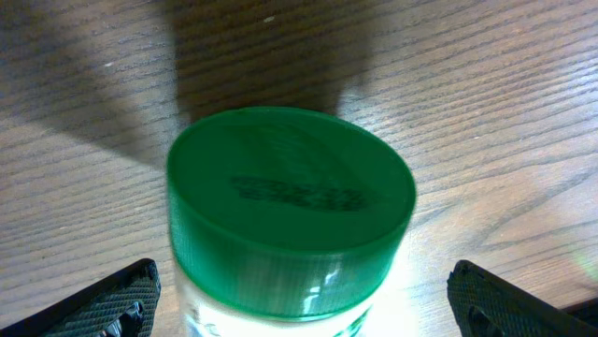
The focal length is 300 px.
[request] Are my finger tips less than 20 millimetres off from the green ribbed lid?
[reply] nope
